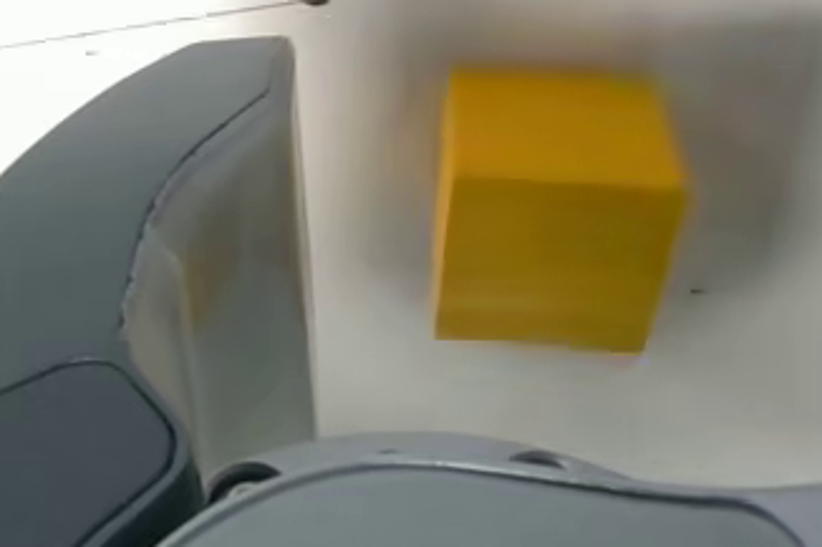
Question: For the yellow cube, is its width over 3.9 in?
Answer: nope

